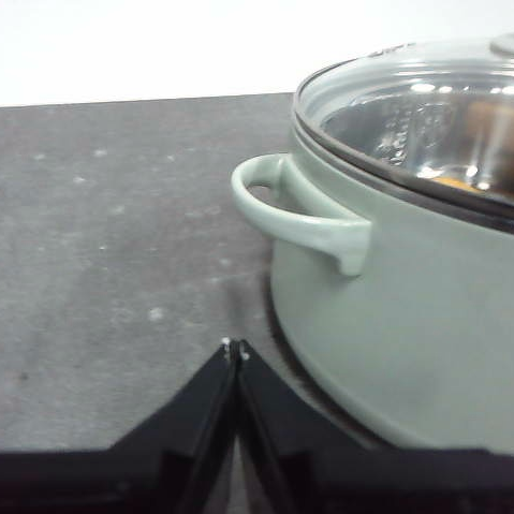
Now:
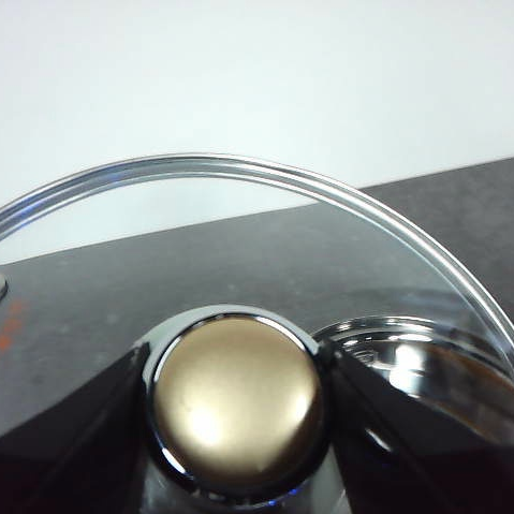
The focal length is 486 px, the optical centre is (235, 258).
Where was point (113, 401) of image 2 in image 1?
on the gripper
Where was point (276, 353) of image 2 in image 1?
moved
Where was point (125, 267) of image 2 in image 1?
[120, 116]
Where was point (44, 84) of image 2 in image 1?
out of view
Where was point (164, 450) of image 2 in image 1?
moved
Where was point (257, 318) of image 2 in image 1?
moved
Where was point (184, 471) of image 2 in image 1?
moved
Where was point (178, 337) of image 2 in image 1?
moved
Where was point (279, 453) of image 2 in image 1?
moved
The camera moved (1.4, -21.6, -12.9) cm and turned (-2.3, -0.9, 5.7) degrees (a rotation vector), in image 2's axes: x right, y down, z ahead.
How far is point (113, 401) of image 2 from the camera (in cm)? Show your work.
Match in image 1: it moves with the camera, so can't triangulate
Depth ~ 10.1 cm
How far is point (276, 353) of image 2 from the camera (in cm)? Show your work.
Match in image 1: it moved, so can't triangulate
Depth ~ 11.6 cm
